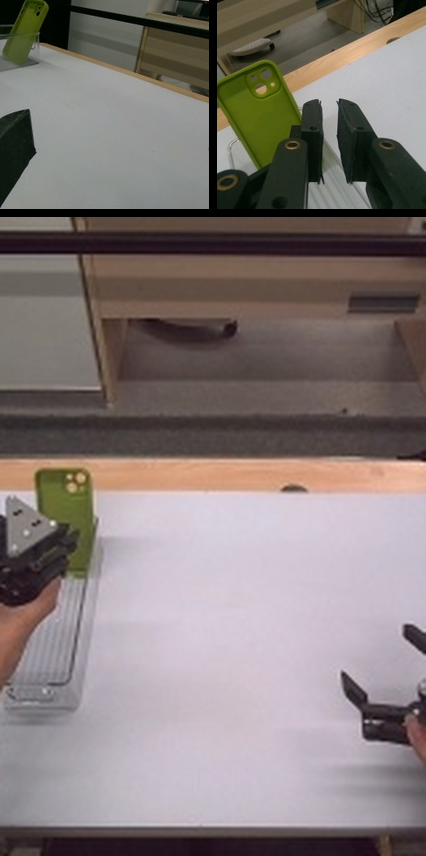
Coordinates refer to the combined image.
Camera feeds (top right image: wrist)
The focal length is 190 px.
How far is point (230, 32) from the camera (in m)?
1.213
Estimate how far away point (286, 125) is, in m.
0.230
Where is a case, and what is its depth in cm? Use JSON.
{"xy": [252, 110], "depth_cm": 21.8}
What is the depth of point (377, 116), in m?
0.289
